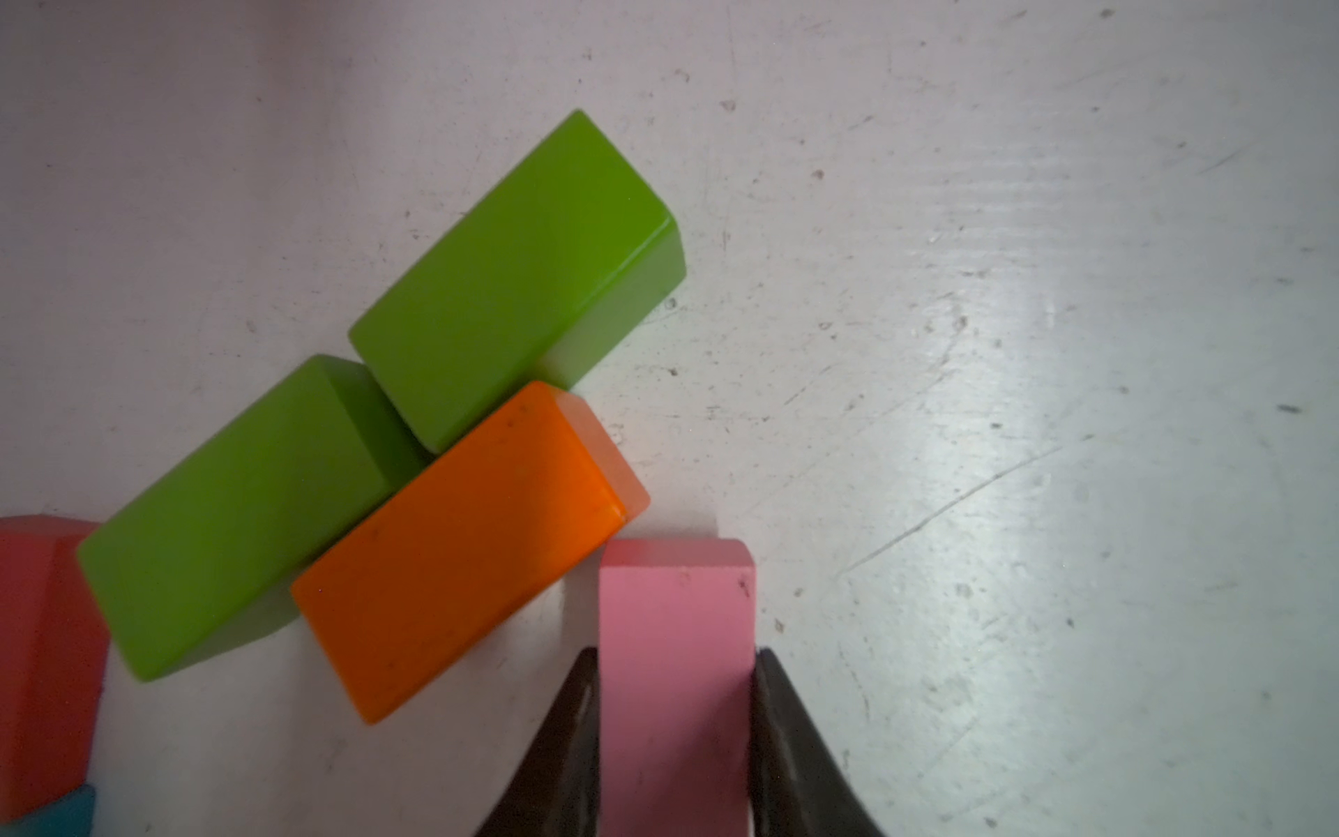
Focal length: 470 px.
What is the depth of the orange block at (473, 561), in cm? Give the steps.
Physical size ≈ 2.9 cm
Opposite edges: (411, 482), (514, 612)
Apparent size = √((514 − 411)² + (612 − 482)²) = 166 px
Depth = focal length × physical size ÷ apparent size = 470 × 2.9 ÷ 166 = 8.2 cm
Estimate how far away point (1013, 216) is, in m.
0.105
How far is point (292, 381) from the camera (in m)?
0.088
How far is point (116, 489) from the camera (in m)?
0.123
